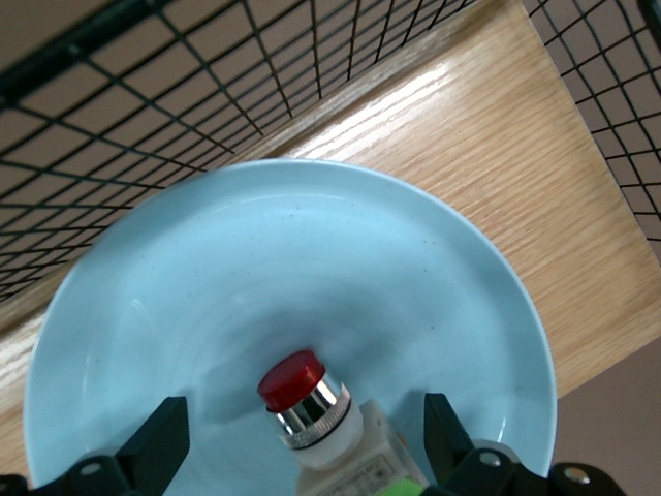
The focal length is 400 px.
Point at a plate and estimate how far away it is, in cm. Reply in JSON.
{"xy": [207, 269], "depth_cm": 14.9}
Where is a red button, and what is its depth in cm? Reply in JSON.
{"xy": [310, 408], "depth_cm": 13.1}
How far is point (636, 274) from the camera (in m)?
0.160
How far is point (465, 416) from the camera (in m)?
0.160
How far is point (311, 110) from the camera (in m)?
0.148
